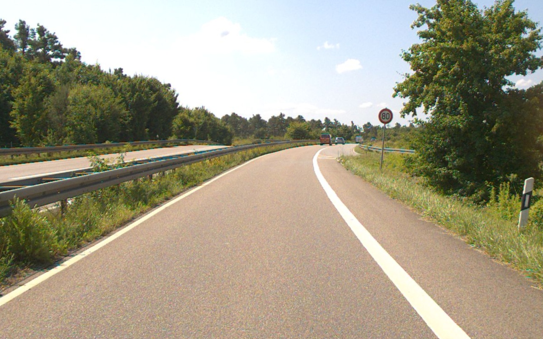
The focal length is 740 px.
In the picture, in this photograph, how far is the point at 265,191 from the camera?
794 inches

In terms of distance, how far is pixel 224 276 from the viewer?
7992mm

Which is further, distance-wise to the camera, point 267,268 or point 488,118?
point 488,118

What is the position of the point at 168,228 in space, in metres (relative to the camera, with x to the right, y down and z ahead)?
(-1.66, 0.91, 11.98)

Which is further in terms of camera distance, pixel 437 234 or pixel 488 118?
pixel 488 118

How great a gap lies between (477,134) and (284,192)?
5.59 meters

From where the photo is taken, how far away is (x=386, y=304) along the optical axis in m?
6.85

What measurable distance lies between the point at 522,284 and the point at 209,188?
13.6 meters

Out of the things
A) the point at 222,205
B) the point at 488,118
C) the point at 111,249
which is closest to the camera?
the point at 111,249

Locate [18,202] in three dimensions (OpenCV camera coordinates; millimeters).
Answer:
(-3057, 377, 8954)

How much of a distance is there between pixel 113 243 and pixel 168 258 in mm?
1479

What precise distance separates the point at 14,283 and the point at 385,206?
33.8ft

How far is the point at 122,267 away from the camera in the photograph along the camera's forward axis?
8.51 m

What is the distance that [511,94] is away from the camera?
20.2m

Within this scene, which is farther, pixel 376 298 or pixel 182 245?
pixel 182 245

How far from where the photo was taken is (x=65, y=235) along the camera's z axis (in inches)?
387

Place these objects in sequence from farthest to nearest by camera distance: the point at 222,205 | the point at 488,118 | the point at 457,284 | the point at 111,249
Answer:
1. the point at 488,118
2. the point at 222,205
3. the point at 111,249
4. the point at 457,284

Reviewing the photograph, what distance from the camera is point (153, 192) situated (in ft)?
55.6

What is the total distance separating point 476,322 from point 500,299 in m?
0.97

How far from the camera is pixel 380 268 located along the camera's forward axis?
28.6ft

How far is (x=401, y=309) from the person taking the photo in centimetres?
664

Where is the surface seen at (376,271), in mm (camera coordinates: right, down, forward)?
(1200, 1112, 8454)

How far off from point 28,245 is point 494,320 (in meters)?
5.30
